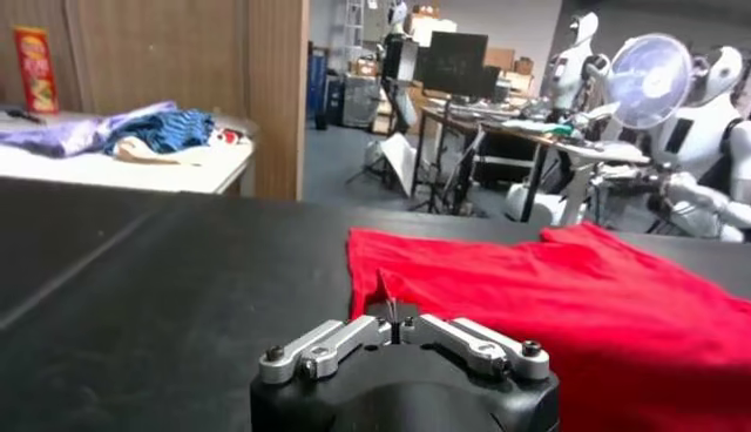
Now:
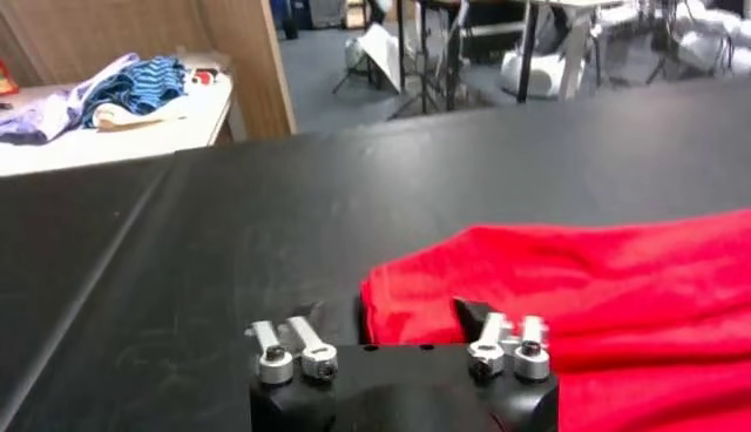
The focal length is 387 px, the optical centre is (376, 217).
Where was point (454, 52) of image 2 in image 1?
[466, 172]
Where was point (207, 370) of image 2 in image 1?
[129, 409]
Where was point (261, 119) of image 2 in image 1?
[271, 186]
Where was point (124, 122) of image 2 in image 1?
[142, 156]
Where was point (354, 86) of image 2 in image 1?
[368, 182]
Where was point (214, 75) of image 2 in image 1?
[239, 137]
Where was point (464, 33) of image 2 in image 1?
[477, 158]
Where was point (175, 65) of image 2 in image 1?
[207, 120]
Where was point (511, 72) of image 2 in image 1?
[515, 200]
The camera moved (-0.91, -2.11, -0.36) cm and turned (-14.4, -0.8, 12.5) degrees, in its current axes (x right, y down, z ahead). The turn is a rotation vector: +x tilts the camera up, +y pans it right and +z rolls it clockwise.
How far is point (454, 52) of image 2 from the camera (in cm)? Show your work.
In image 1: (466, 172)
Lens distortion: small
Without the rotation = (466, 172) rotated by (14.4, 0.8, -12.5) degrees = (454, 48)
Shift in y = 48 - 52 = -4 px, too small to triangulate
Depth ≈ 212.0 cm
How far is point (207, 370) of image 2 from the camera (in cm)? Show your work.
In image 1: (129, 409)
Lens distortion: small
Without the rotation = (129, 409) rotated by (14.4, 0.8, -12.5) degrees = (192, 341)
Shift in y = 341 - 370 = -29 px
Pixels from centre = 341 - 217 = 124 px
Depth = (focal length · move down - pixels from centre · move ahead) / shift = (387 · (-2.11) - 124 · (-0.36)) / (-29) = (-816.57 - (-44.64)) / (-29) = -771.93 / (-29) = 26.6 cm
